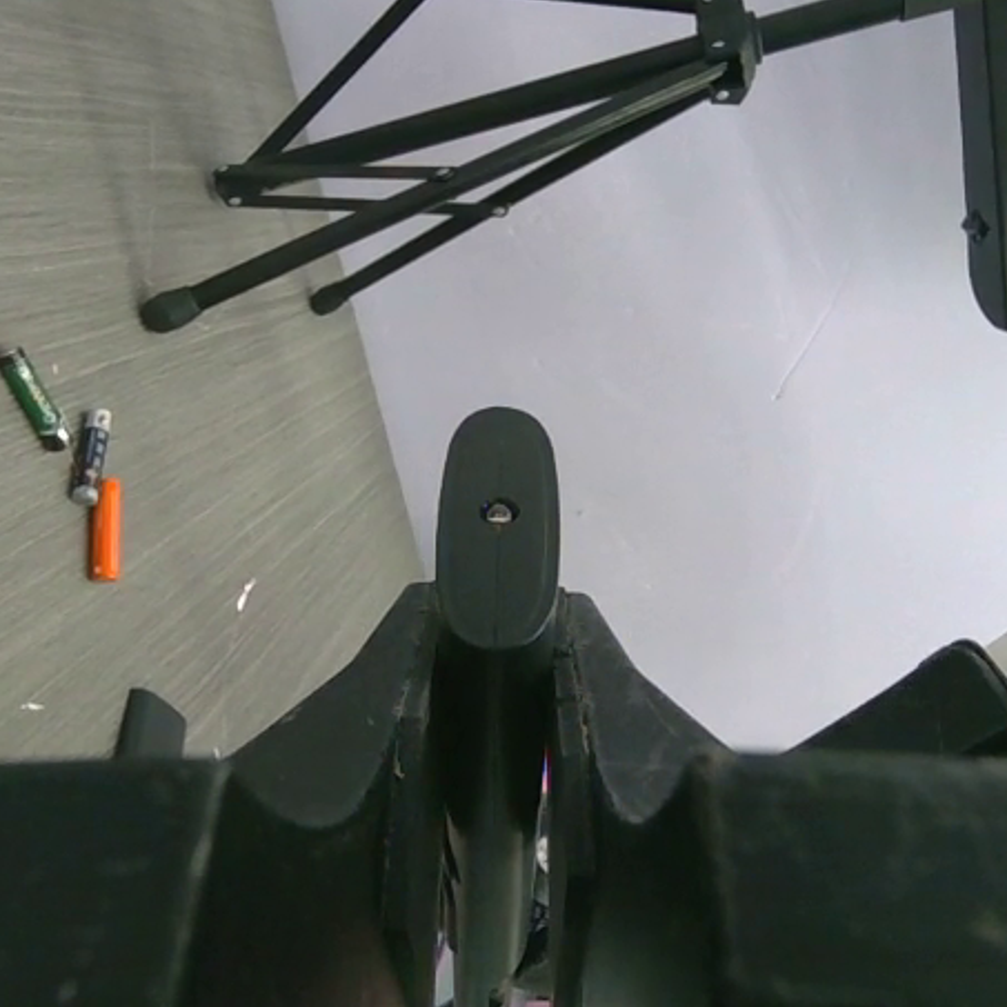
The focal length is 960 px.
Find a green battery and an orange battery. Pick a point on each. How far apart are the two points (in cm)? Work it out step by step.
Green battery: pixel (12, 361), depth ≈ 36.2 cm
Orange battery: pixel (103, 536), depth ≈ 39.5 cm
Offset in the image plane ≈ 7.1 cm
Depth offset = 39.5 − 36.2 = 3.3 cm
Distance = √(offset in the image plane² + depth offset²) = √(7.1² + 3.3²) = 7.8 cm
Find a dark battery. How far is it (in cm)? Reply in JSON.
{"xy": [96, 421], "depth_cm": 40.2}
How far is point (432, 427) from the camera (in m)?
0.80
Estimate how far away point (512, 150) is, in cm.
47.2
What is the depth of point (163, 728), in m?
0.41
